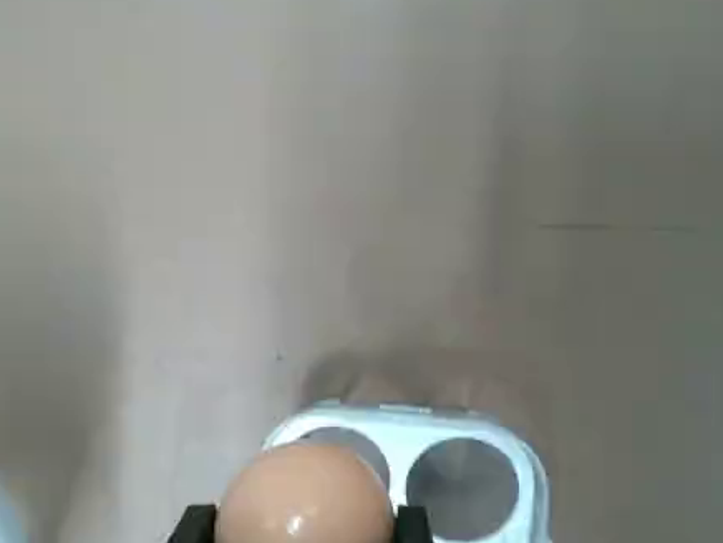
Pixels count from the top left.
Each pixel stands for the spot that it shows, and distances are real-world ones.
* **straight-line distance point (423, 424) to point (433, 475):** 2.6 cm
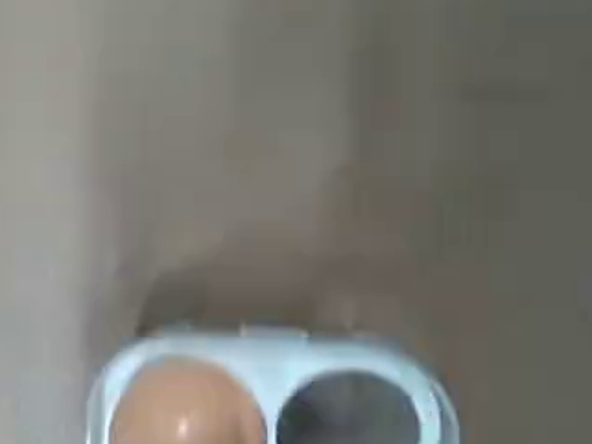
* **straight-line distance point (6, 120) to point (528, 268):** 17.0 cm
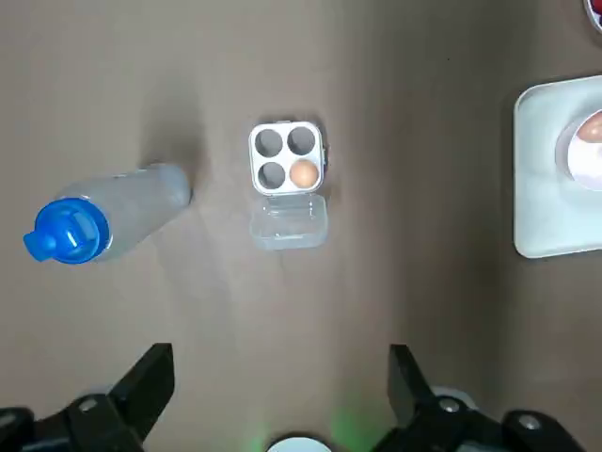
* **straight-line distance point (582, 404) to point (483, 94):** 59.5 cm
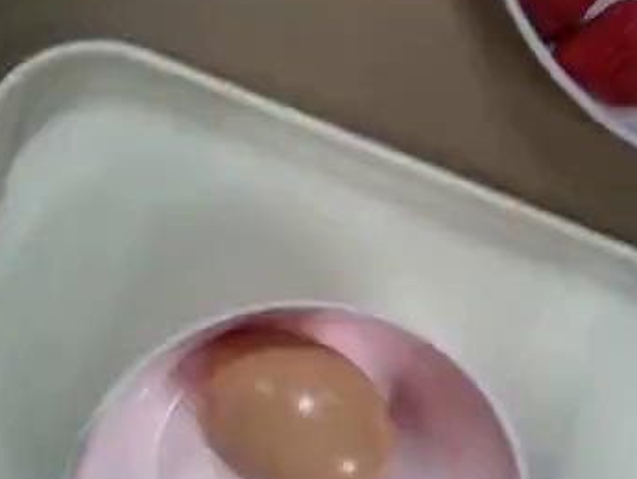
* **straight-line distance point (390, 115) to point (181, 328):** 8.8 cm
